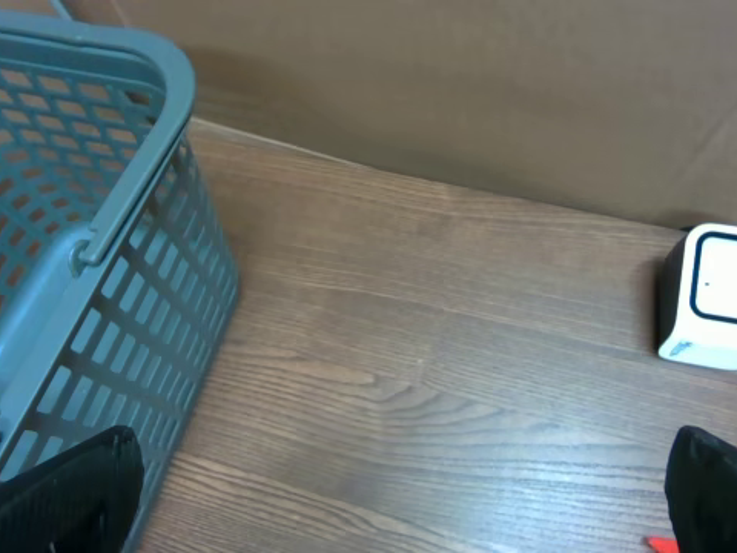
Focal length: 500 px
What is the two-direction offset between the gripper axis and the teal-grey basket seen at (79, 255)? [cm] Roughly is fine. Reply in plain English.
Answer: The gripper should go 17 centimetres to the left and 3 centimetres down.
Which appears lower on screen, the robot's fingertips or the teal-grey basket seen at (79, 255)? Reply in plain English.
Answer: In the 2D image, the robot's fingertips appear lower than the teal-grey basket seen at (79, 255).
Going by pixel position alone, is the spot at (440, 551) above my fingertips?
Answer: No.
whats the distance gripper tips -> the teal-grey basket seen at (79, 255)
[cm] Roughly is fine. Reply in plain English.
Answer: The teal-grey basket is 24 centimetres away.
